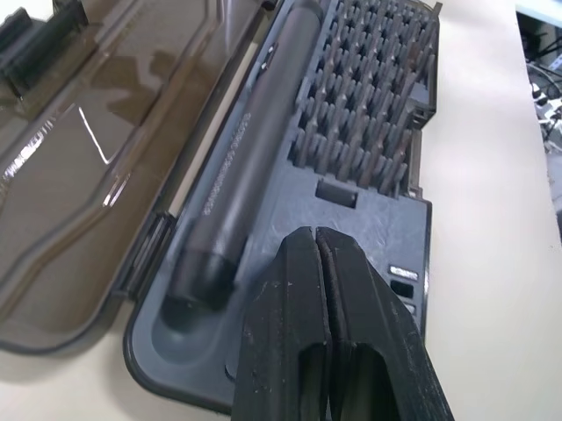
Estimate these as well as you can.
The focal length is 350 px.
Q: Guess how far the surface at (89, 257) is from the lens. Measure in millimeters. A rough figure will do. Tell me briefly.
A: Looks like 95 millimetres.
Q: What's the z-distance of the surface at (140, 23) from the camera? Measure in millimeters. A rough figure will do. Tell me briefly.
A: That's 140 millimetres.
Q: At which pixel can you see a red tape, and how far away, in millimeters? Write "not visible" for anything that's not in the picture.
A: not visible
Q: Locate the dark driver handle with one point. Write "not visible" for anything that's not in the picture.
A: (254, 149)
